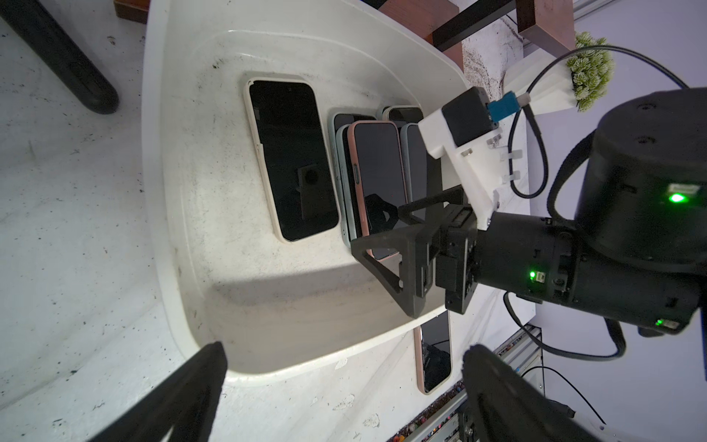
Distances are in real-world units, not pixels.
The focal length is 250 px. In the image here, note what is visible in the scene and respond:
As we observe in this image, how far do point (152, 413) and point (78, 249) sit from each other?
178 mm

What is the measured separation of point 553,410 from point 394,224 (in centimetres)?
24.8

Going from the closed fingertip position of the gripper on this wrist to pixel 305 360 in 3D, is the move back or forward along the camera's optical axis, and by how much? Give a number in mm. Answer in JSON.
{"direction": "forward", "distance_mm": 87}

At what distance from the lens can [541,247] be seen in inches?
6.72

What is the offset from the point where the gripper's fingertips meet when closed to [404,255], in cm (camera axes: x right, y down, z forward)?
(4.2, -2.4, 9.3)

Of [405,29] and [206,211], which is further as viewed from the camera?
[405,29]

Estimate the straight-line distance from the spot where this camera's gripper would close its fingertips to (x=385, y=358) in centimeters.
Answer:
27.9

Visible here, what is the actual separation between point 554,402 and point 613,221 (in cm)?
83.3

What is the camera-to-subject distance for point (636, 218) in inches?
4.56

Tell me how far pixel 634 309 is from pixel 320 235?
242 millimetres

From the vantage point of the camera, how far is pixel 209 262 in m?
0.216

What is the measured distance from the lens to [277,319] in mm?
232

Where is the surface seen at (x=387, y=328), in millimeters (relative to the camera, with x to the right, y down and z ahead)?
(38, 99, 237)

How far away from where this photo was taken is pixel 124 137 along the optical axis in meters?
0.186

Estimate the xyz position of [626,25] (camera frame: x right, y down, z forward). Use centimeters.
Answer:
(59.0, -38.2, 52.4)

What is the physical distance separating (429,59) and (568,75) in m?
0.364

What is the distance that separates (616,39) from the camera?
0.535 meters

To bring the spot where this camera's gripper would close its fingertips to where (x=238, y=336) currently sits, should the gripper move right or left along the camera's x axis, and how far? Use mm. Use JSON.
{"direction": "left", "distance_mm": 88}

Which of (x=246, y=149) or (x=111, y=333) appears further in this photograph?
(x=246, y=149)

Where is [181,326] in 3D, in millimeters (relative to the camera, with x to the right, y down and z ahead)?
(-93, 56, 138)

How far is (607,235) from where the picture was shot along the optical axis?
5.18 inches

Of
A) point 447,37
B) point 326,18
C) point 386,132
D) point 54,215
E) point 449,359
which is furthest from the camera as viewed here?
point 449,359

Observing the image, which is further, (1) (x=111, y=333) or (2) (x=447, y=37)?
(2) (x=447, y=37)

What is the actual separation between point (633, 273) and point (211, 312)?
11.10 inches

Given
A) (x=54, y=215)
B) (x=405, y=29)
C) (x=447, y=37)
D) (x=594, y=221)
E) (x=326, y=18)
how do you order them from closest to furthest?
(x=594, y=221) < (x=54, y=215) < (x=326, y=18) < (x=405, y=29) < (x=447, y=37)

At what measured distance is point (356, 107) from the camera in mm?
312

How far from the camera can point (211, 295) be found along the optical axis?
0.212m
